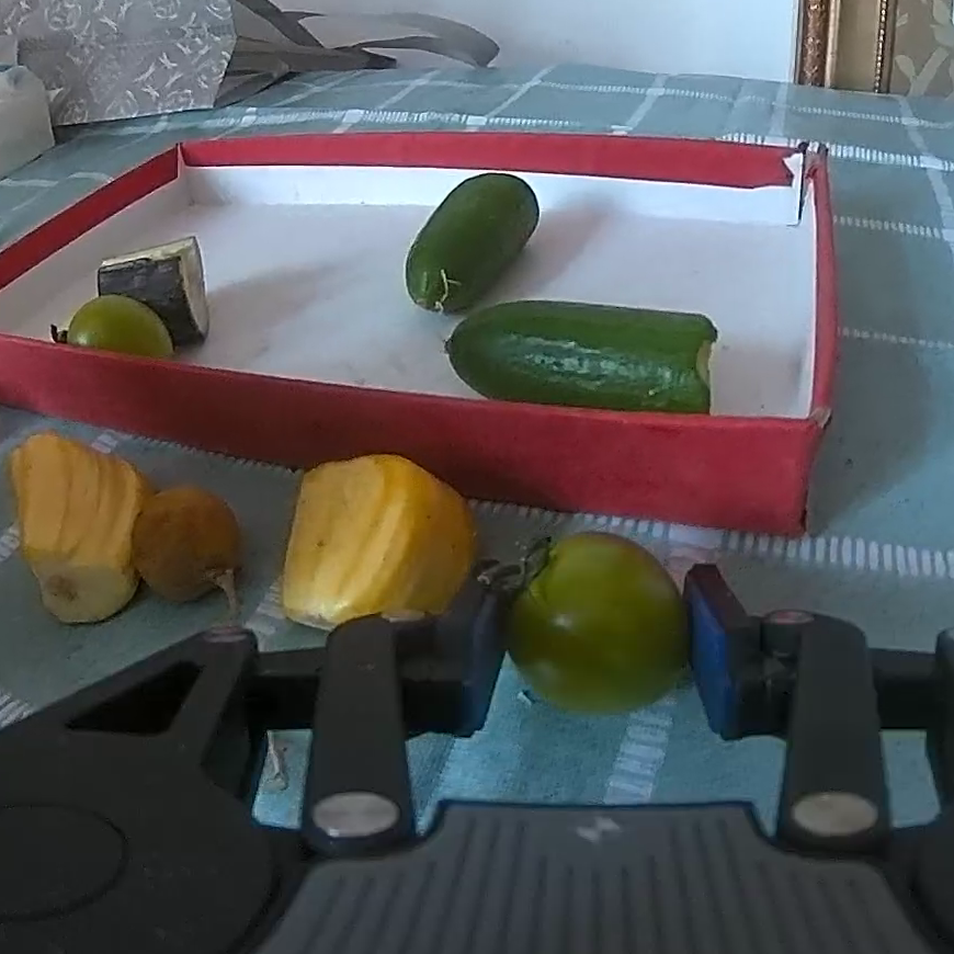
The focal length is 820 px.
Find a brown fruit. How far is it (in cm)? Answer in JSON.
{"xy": [183, 535], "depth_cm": 16.6}
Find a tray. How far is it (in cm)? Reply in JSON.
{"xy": [275, 208], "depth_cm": 36.8}
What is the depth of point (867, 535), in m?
0.192
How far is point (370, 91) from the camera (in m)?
0.577
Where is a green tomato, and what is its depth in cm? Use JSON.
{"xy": [598, 628], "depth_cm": 12.1}
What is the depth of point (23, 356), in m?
0.214
